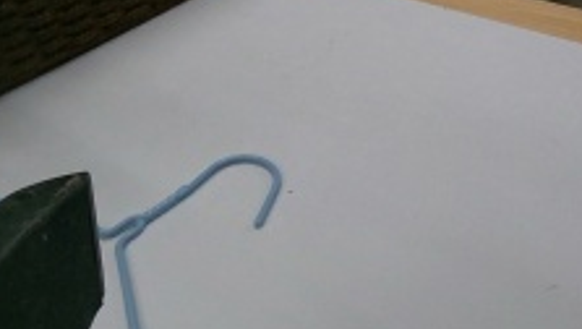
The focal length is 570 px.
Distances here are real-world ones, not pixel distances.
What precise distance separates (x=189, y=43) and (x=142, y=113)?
9.8 centimetres

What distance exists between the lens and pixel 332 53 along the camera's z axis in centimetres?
43.7

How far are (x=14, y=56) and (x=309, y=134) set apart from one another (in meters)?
0.241

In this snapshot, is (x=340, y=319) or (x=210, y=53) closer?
(x=340, y=319)

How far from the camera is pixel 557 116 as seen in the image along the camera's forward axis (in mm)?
349

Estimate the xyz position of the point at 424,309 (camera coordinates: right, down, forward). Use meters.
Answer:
(0.061, 0.066, 0.256)

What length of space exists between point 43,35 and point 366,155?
277mm

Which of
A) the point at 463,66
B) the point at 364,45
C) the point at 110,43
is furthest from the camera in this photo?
the point at 110,43

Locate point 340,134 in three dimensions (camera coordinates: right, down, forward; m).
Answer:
(0.032, -0.019, 0.360)

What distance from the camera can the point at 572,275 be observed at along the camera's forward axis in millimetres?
260

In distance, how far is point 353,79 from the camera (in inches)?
16.01

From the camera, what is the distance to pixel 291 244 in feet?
0.971

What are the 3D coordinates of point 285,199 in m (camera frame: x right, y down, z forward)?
(-0.002, 0.020, 0.322)

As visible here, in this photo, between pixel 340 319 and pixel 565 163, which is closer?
pixel 340 319

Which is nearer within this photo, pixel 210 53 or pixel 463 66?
pixel 463 66

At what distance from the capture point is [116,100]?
42.0 centimetres

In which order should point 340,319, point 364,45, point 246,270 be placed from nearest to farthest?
point 340,319 → point 246,270 → point 364,45

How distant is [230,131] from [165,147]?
4.3 centimetres

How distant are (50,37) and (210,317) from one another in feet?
0.963

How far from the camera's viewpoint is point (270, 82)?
41.7 centimetres

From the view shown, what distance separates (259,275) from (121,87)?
0.220m

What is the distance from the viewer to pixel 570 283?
0.257 meters

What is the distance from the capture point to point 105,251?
0.308m
